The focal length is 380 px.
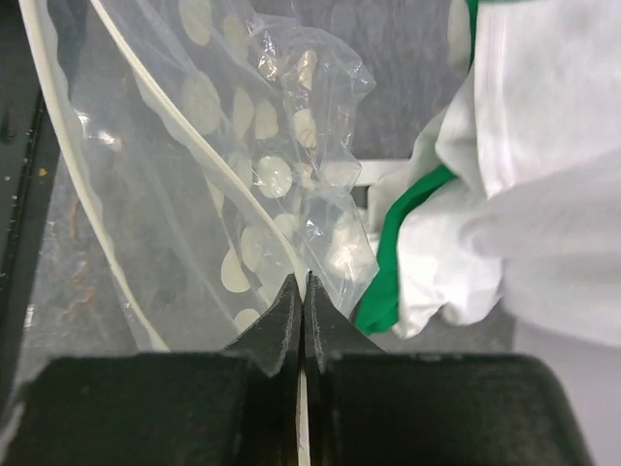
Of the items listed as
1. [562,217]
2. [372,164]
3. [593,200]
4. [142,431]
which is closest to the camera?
[142,431]

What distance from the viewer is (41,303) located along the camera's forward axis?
1.002 ft

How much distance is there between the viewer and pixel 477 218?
1.384 feet

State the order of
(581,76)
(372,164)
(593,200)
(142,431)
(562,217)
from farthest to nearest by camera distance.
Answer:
(372,164), (562,217), (593,200), (581,76), (142,431)

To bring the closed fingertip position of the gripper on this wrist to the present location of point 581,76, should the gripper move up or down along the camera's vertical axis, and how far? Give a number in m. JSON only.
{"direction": "up", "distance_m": 0.104}

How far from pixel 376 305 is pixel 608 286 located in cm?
27.1

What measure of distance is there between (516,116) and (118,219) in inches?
12.62

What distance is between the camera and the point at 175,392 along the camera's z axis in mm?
32

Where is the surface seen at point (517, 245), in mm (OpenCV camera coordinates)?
(239, 13, 431)

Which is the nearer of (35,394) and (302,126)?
(35,394)

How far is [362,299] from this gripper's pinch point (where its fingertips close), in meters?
0.33

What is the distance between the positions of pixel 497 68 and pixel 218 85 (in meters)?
0.27

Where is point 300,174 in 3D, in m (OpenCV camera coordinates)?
(-0.009, -0.067, 0.427)

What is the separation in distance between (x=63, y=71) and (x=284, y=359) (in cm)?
35.4

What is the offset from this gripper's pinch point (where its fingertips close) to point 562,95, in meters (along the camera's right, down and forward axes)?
(0.142, -0.097, 0.058)

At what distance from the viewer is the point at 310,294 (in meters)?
0.12

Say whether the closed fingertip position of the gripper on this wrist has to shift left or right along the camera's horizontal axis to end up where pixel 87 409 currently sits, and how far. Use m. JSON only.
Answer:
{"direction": "left", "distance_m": 0.016}

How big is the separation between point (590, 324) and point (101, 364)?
58.1cm

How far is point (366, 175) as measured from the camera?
45.9 centimetres

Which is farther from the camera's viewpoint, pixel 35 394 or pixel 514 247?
pixel 514 247

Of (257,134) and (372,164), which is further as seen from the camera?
(372,164)

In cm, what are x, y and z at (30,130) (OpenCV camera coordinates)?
(-22.4, -8.3, 30.2)

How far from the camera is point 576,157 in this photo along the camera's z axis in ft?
0.73

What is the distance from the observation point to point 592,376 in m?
0.57

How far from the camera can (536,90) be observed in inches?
8.41

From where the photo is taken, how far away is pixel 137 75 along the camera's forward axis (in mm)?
343

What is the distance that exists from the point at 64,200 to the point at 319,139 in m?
0.27
